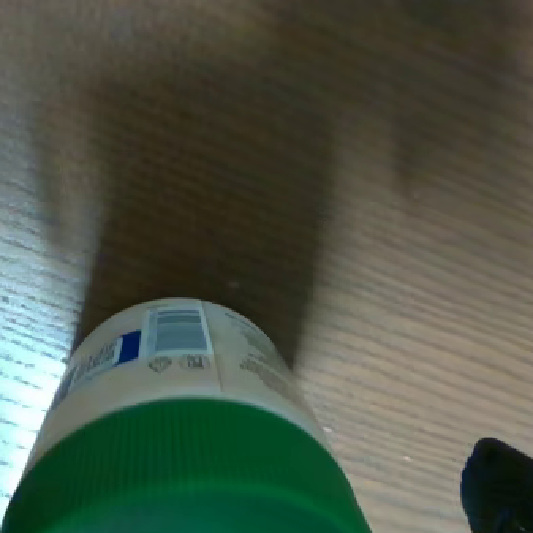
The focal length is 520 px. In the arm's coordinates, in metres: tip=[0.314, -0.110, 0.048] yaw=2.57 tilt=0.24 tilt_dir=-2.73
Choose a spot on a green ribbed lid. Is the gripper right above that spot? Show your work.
Green ribbed lid: pixel (189, 483)
Going straight down, the gripper lands at: (185, 348)
Gap right in the image ≈ -0.006 m
Gap up in the image ≈ 0.014 m (measured parallel to the ground, though from here the point appears below the landing spot)
Image right, in the arm's axes = (cos(yaw), sin(yaw)) = (cos(2.57), sin(2.57)) = (-0.841, 0.541)
Image up, in the arm's axes = (-sin(yaw), cos(yaw)) = (-0.541, -0.841)
Move = gap right × image right + gap up × image up = -0.006 × (-0.841, 0.541) + 0.014 × (-0.541, -0.841) = (-0.003, -0.015) m
New position = tip + move = (0.314, -0.110) + (-0.003, -0.015) = (0.311, -0.125) m
Length of the move = √((-0.003)² + (-0.015)²) = 0.015 m
Lined up (within 0.02 m)? 0.015 < 0.02, so yes
